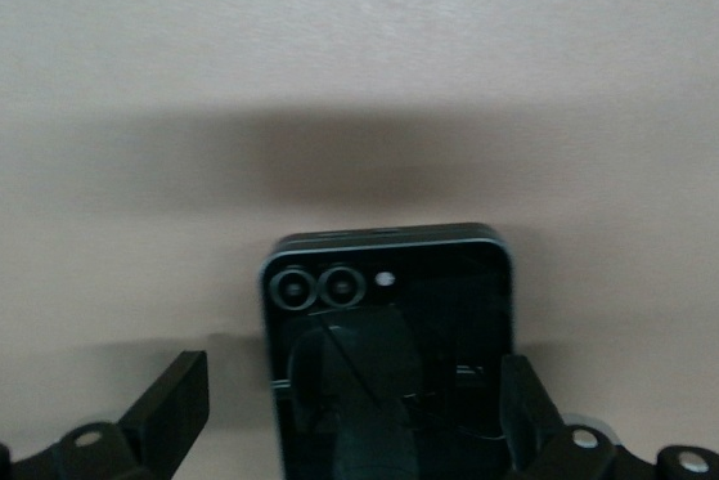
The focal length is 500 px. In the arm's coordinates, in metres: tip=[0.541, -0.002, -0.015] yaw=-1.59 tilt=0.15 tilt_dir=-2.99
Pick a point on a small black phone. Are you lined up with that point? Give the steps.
Small black phone: pixel (390, 345)
Going straight down, the gripper lands at: (356, 365)
Gap right in the image ≈ 0.012 m
Gap up in the image ≈ 0.019 m
Image right, in the arm's axes = (cos(yaw), sin(yaw)) = (cos(-1.59), sin(-1.59)) = (-0.019, -1.000)
Image up, in the arm's axes = (-sin(yaw), cos(yaw)) = (1.000, -0.019)
Move = gap right * image right + gap up * image up = 0.012 * (-0.019, -1.000) + 0.019 * (1.000, -0.019) = (0.019, -0.012) m
Target = tip + move = (0.541, -0.002) + (0.019, -0.012) = (0.560, -0.014) m
Distance to move = sqrt(0.019^2 + (-0.012)^2) = 0.022 m
Lined up (within 0.02 m)? 0.022 >= 0.02, so no
